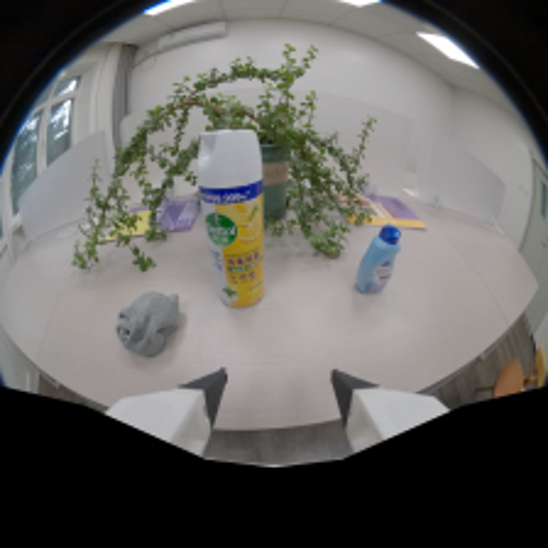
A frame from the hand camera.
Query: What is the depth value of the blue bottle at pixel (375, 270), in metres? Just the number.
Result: 0.271
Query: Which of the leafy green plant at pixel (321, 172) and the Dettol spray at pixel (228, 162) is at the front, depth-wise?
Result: Dettol spray
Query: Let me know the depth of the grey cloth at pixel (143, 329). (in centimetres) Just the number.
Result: 20.3
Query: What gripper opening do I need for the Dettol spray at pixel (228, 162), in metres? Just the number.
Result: 0.056
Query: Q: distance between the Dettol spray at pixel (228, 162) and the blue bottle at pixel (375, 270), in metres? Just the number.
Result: 0.227
